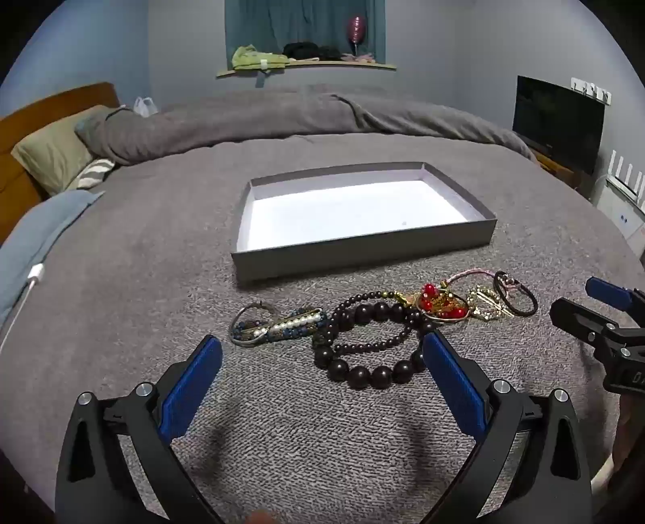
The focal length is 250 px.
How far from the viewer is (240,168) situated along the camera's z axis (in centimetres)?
49.0

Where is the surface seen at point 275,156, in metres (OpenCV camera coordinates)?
(-0.110, -0.254, 0.529)

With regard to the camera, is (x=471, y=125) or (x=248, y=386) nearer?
(x=248, y=386)

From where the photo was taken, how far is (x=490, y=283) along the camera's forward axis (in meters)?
0.206

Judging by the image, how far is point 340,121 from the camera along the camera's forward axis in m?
0.668

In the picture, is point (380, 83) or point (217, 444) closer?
point (217, 444)

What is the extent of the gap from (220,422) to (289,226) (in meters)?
0.235

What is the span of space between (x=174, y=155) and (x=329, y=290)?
2.509ft

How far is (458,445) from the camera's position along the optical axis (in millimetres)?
101

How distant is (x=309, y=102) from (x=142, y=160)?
638 millimetres

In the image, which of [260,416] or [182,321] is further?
[182,321]

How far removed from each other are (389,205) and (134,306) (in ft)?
1.123

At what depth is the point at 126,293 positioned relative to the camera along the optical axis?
0.224m

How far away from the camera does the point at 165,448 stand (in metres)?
0.042

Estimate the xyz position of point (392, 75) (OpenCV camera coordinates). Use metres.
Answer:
(0.653, -1.788, 1.758)

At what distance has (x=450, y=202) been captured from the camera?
0.325m

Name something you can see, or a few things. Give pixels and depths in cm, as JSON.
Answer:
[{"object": "shallow grey box", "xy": [362, 245], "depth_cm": 22.2}, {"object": "grey bedspread", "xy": [160, 250], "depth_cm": 28.0}]

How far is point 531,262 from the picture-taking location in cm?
22.1
